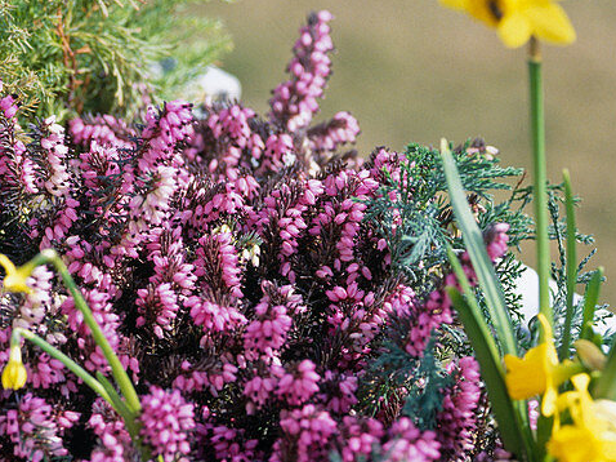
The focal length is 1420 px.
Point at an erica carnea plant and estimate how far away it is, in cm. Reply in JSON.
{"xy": [183, 325], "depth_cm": 51.2}
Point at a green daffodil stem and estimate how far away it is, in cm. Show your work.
Location: (540, 173)
Edges: (531, 38), (548, 319)
Span in pixels = sqrt((548 - 531)^2 + (319 - 38)^2) = 282 px
Physical span: about 8.5 cm
Depth = focal length * physical span / span in pixels = 1420 * 8.5 / 282 = 42.8 cm
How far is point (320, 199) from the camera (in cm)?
53.4
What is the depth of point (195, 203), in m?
0.531
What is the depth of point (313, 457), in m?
0.452
